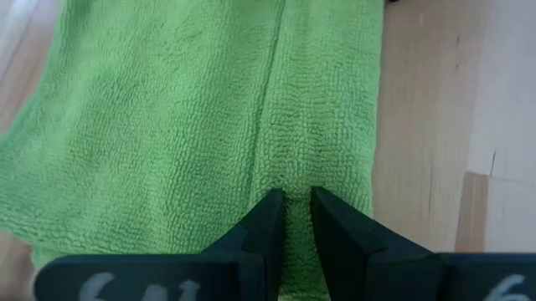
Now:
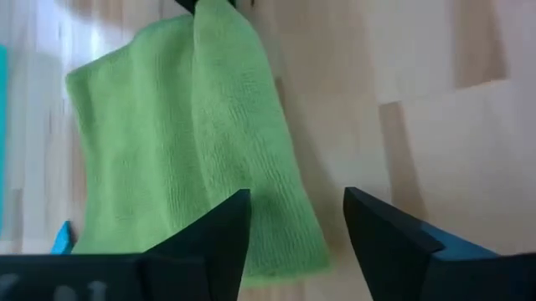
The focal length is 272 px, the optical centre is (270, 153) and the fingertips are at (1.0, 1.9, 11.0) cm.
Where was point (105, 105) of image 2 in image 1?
[115, 3]
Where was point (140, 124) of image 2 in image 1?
[161, 53]
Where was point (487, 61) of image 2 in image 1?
out of view
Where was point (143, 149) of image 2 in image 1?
[152, 86]
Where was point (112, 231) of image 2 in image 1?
[52, 164]
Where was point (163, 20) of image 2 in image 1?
out of view
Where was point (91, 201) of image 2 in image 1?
[32, 112]
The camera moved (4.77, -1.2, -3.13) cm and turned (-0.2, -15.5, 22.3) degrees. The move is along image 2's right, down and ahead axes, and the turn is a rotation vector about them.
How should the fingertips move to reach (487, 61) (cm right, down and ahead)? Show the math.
In image 1: out of view, so can't triangulate
Depth ~ 9.8 cm
Right of the camera = (x - centre x) * depth / focal length = (487 - 270) * 9.8 / 272 = 7.8 cm
Down from the camera = (y - centre y) * depth / focal length = (61 - 153) * 9.8 / 272 = -3.3 cm
Offset = (right, down, depth) - fingertips = (7.8, -3.3, 9.8) - (1.0, 1.9, 11.0) = (6.8, -5.2, -1.2) cm
Between the fingers? no
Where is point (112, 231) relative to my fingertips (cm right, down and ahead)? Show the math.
In image 1: (52, 164)
Lens distortion: small
Without the rotation = (52, 164) rotated by (0.2, 15.5, -22.3) degrees = (168, 219)
Disparity in x = 168 - 112 = 56 px
Pixels from centre = 168 - 270 = -102 px
Depth = (focal length * move right - pixels from centre * move ahead) / disparity = (272 * 4.77 - (-102) * (-3.13)) / 56 = (1297.44 - 319.26) / 56 = 978.18 / 56 = 17.5 cm
Right of the camera ~ -10.3 cm
Down from the camera ~ 5.1 cm
Offset = (right, down, depth) - fingertips = (-10.3, 5.1, 17.5) - (1.0, 1.9, 11.0) = (-11.3, 3.2, 6.5) cm
Between the fingers? no
